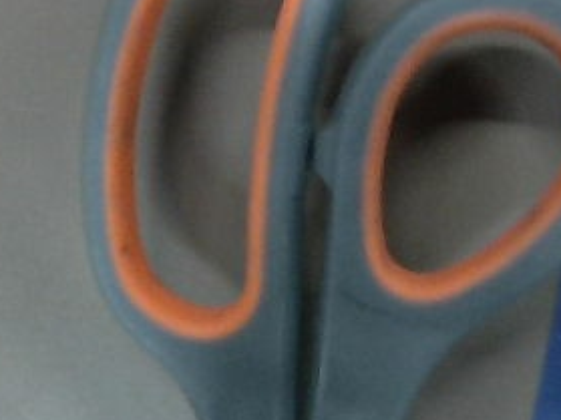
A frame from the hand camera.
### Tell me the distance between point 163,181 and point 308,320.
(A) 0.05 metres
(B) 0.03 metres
(B) 0.03 metres

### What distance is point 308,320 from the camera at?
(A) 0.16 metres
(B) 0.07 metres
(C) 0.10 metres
(A) 0.16 metres

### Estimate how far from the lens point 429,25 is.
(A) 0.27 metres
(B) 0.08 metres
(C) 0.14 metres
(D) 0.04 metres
(C) 0.14 metres

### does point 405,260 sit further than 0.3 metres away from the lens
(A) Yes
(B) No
(B) No

